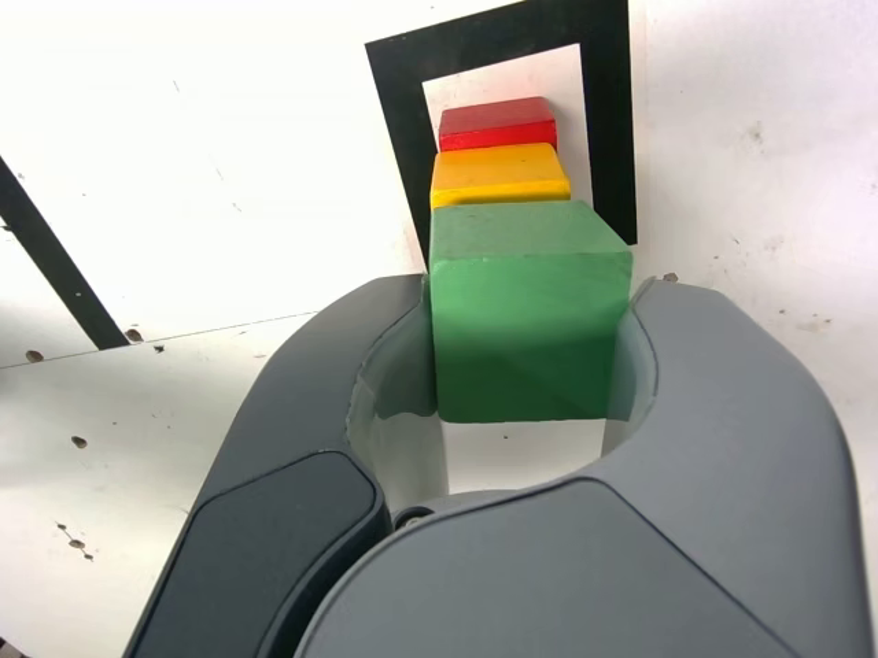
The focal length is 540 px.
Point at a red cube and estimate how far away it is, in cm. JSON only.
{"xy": [497, 122], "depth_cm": 18.7}
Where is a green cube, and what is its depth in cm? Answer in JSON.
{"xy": [528, 309], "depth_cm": 10.1}
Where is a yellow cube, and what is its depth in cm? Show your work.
Pixel: (500, 173)
Opposite edges: (432, 179), (563, 170)
Apparent size = sqrt((563 - 432)^2 + (179 - 170)^2) = 131 px
Actual size ≈ 3.9 cm
Distance = focal length * actual size / apparent size = 540 * 3.9 / 131 = 16.1 cm
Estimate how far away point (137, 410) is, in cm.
31.5
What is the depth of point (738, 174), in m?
0.223
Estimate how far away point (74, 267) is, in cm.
26.3
